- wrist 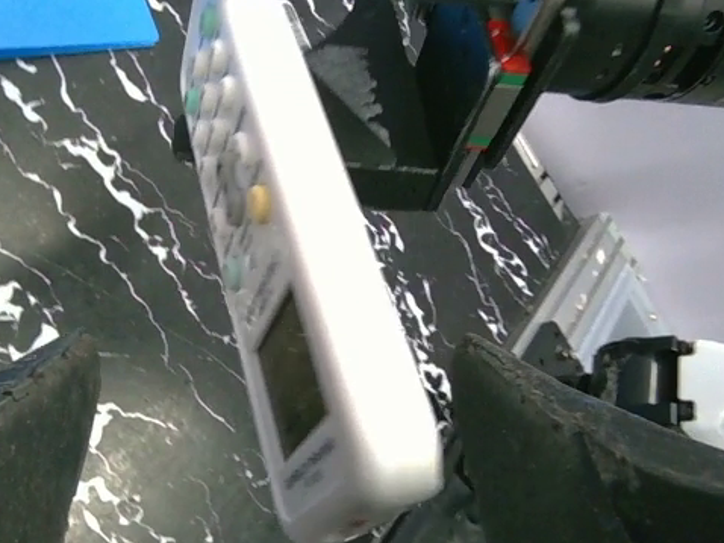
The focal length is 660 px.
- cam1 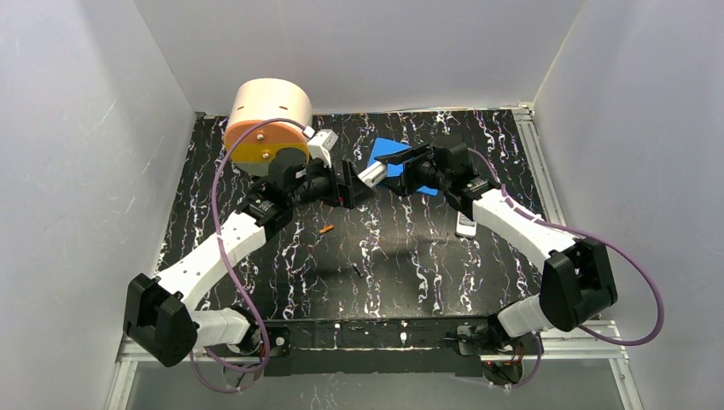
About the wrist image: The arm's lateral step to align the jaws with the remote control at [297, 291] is 0.2 inches to the right.
